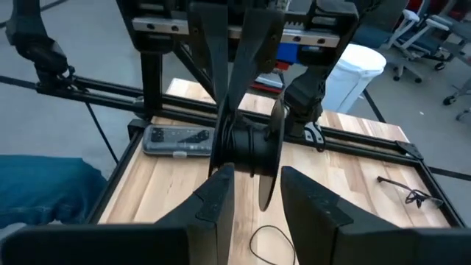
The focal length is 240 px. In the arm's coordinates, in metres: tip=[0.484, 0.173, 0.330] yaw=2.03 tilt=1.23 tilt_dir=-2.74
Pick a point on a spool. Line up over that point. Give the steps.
Spool: at (249, 147)
Going straight down, the gripper lands: below the picture
Error right in the picture: about -0.001 m
Error up in the picture: about 0.032 m
Picture right, in the arm's axes = (cos(yaw), sin(yaw)) = (cos(2.03), sin(2.03)) = (-0.443, 0.896)
Picture up, in the arm's axes = (-sin(yaw), cos(yaw)) = (-0.896, -0.443)
Move = error right * picture right + error up * picture up = -0.001 * (-0.443, 0.896) + 0.032 * (-0.896, -0.443) = (-0.028, -0.015) m
Target = tip + move = (0.484, 0.173) + (-0.028, -0.015) = (0.456, 0.158) m
Distance to move = sqrt((-0.028)^2 + (-0.015)^2) = 0.032 m
Lined up before moving (within 0.02 m)? 0.032 >= 0.02, so no
